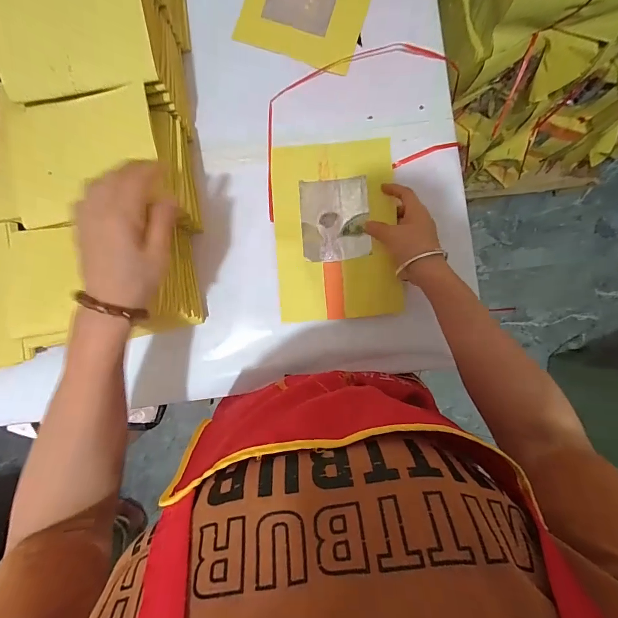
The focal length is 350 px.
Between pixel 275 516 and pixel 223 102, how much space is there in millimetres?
488

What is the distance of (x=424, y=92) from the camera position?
0.467 metres

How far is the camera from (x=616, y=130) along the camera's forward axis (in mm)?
975

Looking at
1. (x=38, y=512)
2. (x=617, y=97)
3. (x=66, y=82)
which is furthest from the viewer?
(x=617, y=97)

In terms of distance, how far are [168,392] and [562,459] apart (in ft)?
1.424

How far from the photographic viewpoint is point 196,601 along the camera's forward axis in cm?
15.0

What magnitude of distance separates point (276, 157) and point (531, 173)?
116.4 centimetres

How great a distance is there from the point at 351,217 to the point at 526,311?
120.8cm

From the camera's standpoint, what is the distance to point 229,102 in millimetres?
470

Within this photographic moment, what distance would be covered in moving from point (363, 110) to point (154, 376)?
45.3 centimetres

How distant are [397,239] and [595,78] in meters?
0.792

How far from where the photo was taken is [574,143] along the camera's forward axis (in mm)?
1021

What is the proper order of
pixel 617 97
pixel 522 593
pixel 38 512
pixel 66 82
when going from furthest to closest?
pixel 617 97 → pixel 66 82 → pixel 38 512 → pixel 522 593

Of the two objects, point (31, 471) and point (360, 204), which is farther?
point (360, 204)

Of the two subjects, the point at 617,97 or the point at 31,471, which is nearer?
the point at 31,471

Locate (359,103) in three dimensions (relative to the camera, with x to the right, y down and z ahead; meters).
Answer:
(0.067, -0.275, 0.475)

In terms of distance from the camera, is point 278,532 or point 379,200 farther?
point 379,200

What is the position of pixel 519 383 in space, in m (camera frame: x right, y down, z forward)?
(0.185, 0.066, 0.312)

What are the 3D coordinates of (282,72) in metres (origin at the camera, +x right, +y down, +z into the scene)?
(-0.035, -0.315, 0.472)

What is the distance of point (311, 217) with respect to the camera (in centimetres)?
46.3

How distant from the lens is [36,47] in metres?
0.389

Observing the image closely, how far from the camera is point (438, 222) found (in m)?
0.462

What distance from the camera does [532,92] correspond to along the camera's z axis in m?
0.681
